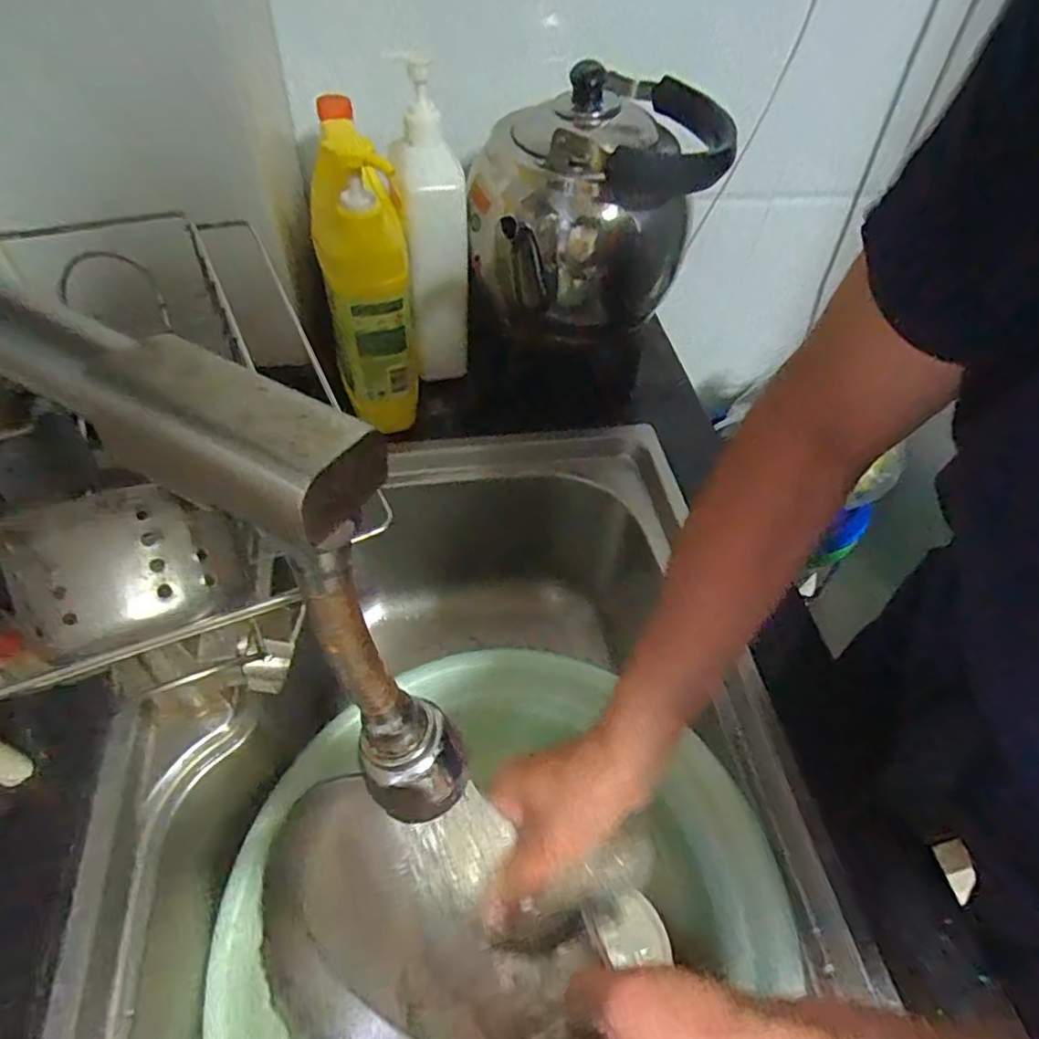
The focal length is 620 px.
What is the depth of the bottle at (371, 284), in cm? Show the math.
Opposite edges: (339, 95), (386, 434)
Physical span: about 27.6 cm
Apparent span = sqrt((386 - 339)^2 + (434 - 95)^2) = 342 px
Distance = focal length * physical span / apparent span = 620 * 27.6 / 342 = 50.0 cm
